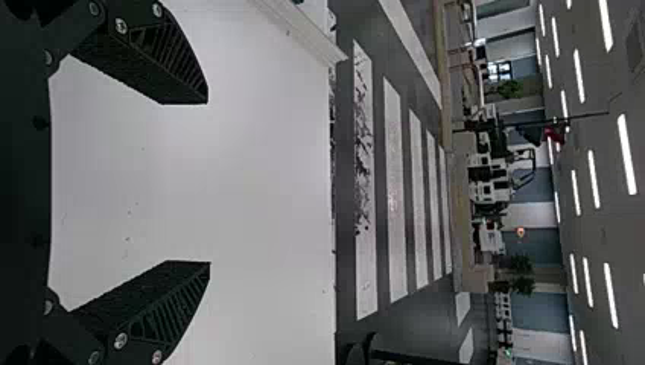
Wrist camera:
[request] Tell me how far into the scene the spot at pixel (x=548, y=125) sits, measured from the camera.
[reply] 18 feet
[request] What distance separates the spot at pixel (x=603, y=46) from the camera?
[reply] 19 feet
[request] Depth to the spot at pixel (x=338, y=142), please.
[reply] 8 feet
[request] Please tell me the depth of the spot at pixel (x=426, y=28) as seen from the camera.
[reply] 19 feet
[request] Please estimate how far the spot at pixel (x=373, y=46) lies from the spot at pixel (x=592, y=29).
[reply] 18 feet
[request] So how far away from us is the spot at pixel (x=373, y=46) in this picture?
[reply] 11 feet
[request] Between the spot at pixel (x=592, y=29) and the spot at pixel (x=397, y=277), which is nearer the lens?
[reply] The spot at pixel (x=397, y=277)
